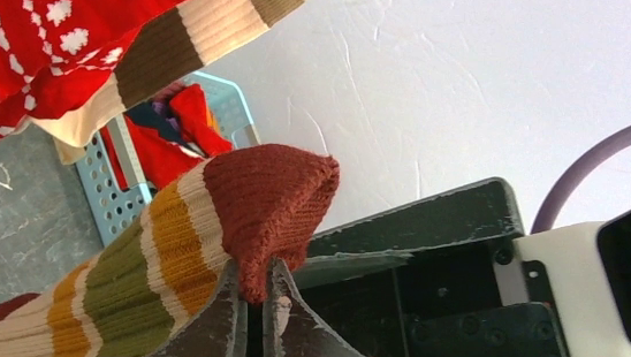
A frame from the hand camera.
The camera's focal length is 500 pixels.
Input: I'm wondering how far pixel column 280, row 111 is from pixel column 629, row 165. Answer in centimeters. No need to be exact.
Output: 44 cm.
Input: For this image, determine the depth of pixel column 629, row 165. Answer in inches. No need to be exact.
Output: 24 in.
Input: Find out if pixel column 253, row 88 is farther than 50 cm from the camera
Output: Yes.
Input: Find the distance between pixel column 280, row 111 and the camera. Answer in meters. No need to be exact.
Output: 0.74 m.
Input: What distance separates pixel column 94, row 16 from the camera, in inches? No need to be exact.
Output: 8 in.
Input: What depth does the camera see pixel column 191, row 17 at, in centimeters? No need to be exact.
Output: 31 cm.
